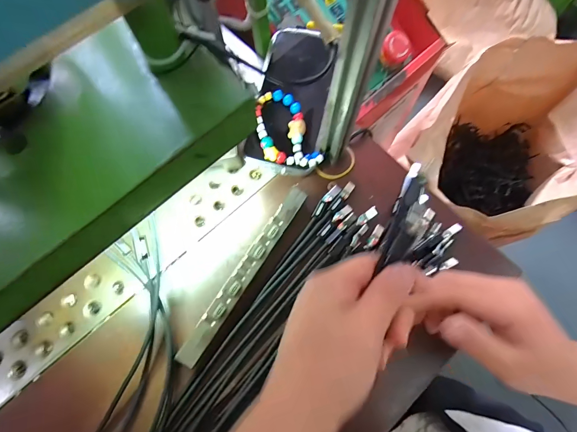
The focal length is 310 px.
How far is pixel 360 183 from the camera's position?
31.7 cm

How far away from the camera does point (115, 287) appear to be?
0.954 ft

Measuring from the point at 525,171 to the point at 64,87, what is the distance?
85.1 centimetres

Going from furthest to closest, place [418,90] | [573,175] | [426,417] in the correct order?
[573,175] → [418,90] → [426,417]

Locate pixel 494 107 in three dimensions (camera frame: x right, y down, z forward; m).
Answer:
(0.487, -0.257, 0.740)

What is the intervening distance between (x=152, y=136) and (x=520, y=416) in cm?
48.3

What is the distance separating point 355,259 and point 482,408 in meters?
0.306

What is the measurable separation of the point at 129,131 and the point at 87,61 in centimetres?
5.5

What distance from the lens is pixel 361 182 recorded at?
318 mm

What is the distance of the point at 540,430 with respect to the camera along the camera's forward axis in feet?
1.107

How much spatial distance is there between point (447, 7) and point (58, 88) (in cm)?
167.7

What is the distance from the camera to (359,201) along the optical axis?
1.017 ft

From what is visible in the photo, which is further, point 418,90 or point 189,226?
point 418,90

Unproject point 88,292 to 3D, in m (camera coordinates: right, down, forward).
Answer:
(-0.185, 0.071, 0.289)

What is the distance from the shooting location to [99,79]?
9.14 inches

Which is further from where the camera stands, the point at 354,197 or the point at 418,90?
the point at 418,90

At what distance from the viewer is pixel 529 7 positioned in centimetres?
135.2

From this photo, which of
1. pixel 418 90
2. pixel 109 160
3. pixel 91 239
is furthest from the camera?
pixel 418 90

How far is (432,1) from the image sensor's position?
54.49 inches

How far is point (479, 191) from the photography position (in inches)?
26.41

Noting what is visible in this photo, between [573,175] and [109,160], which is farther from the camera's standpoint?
[573,175]

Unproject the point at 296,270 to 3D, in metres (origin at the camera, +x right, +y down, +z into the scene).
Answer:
(0.007, 0.050, 0.285)

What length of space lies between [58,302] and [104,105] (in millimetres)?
184
